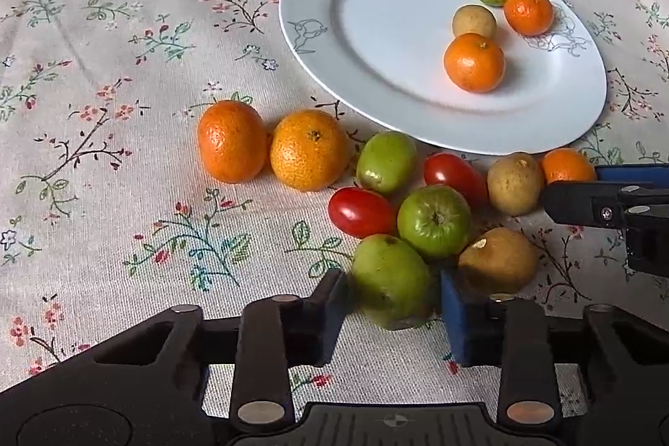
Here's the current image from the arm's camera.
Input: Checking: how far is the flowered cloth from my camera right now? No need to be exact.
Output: 0.16 meters.
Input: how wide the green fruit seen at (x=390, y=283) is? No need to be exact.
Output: 0.04 meters.
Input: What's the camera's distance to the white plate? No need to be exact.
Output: 0.27 meters.
